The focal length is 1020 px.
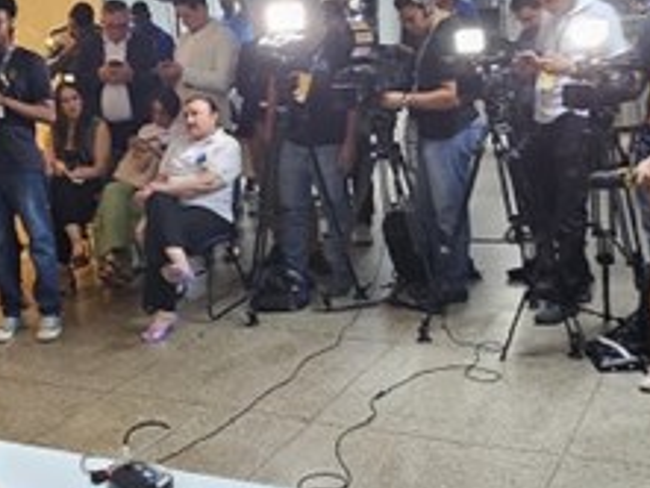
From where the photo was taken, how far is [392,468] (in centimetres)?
360

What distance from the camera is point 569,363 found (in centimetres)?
459

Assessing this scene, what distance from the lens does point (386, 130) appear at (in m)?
5.80

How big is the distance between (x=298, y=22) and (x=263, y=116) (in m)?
0.52

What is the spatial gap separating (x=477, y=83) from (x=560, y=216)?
2.56 ft

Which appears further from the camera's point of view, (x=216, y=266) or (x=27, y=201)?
(x=216, y=266)

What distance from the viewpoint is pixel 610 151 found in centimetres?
489

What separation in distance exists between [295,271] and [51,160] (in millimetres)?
1657

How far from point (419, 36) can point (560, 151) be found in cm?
109

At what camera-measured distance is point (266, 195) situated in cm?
545

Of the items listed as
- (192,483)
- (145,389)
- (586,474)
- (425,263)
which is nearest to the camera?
(192,483)

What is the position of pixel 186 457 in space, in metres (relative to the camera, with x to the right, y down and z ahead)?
(-0.51, 0.78, 3.71)

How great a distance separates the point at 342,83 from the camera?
5.25 meters

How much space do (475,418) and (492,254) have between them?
2.49m

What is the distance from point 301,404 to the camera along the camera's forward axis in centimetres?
419

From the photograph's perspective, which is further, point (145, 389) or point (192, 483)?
point (145, 389)

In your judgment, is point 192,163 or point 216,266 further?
point 216,266

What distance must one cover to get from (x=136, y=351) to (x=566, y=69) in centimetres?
227

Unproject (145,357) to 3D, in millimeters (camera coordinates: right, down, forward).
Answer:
(-857, 542, 4820)

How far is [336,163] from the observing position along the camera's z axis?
549 cm

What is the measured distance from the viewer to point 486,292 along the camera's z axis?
5667 millimetres

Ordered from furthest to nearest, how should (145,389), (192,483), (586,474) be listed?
(145,389)
(586,474)
(192,483)

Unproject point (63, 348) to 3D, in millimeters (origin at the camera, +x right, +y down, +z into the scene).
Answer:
(-1305, 523, 4974)
